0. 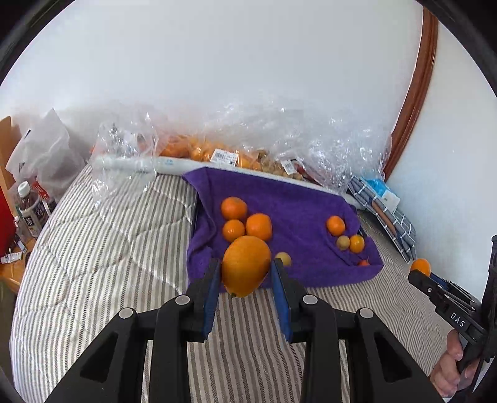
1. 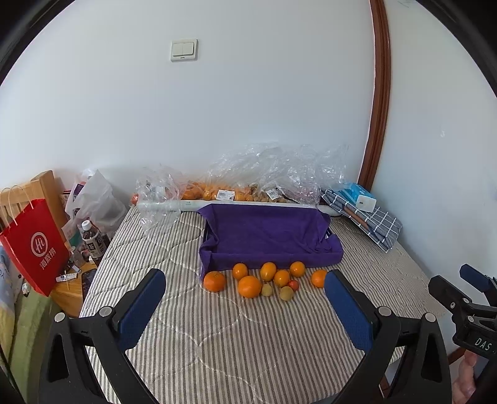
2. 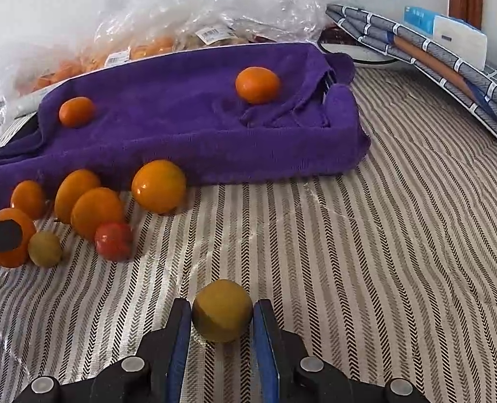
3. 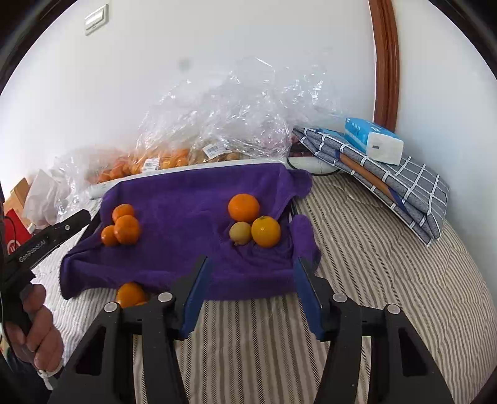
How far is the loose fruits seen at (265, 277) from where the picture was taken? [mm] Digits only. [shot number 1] 360
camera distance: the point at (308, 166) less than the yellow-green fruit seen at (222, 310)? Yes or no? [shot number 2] no
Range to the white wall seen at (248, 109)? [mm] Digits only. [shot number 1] 575
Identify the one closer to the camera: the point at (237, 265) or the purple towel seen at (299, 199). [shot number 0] point at (237, 265)
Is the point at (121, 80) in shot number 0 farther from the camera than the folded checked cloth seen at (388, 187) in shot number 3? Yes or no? yes
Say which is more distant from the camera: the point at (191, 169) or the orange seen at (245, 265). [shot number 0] point at (191, 169)
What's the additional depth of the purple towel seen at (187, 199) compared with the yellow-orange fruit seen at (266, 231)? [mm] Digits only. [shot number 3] 101
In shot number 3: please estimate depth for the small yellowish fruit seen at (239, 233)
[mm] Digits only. 213
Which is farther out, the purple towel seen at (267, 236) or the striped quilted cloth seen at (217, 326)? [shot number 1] purple towel
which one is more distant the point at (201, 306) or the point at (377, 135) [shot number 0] point at (377, 135)
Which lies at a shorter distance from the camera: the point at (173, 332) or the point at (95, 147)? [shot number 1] point at (173, 332)
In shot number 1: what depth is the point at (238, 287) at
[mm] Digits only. 327
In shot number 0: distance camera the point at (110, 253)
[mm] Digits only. 198
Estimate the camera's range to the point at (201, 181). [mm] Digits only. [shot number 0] 303
